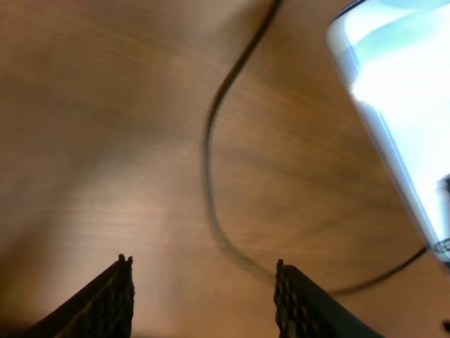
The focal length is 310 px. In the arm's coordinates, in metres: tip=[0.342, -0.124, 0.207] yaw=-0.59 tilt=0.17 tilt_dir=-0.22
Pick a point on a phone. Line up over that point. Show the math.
Phone: pixel (418, 50)
Going straight down, the gripper lands at: (171, 118)
Gap right in the picture ≈ 0.112 m
Gap up in the picture ≈ 0.066 m
Picture right, in the arm's axes = (cos(yaw), sin(yaw)) = (cos(-0.59), sin(-0.59)) = (0.831, -0.556)
Picture up, in the arm's axes = (-sin(yaw), cos(yaw)) = (0.556, 0.831)
Move = gap right · picture right + gap up · picture up = 0.112 · (0.831, -0.556) + 0.066 · (0.556, 0.831) = (0.130, -0.007) m
New position = tip + move = (0.342, -0.124) + (0.130, -0.007) = (0.472, -0.131) m
Length of the move = √(0.130² + (-0.007)²) = 0.130 m
Lined up before moving (within 0.02 m)? 0.130 ≥ 0.02, so no
